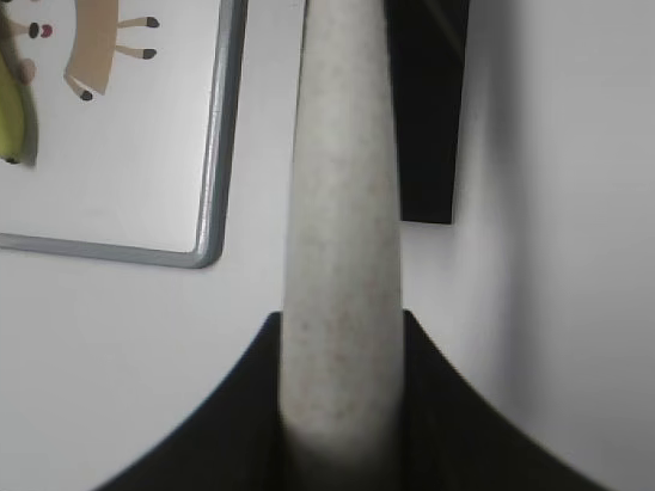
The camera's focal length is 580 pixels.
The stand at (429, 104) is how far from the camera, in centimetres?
27.5 centimetres
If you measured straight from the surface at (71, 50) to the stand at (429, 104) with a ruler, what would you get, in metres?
0.185 metres
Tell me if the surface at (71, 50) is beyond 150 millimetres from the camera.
yes
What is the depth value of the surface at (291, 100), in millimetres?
291 millimetres
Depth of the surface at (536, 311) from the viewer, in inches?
10.7 inches
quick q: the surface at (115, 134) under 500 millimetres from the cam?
yes
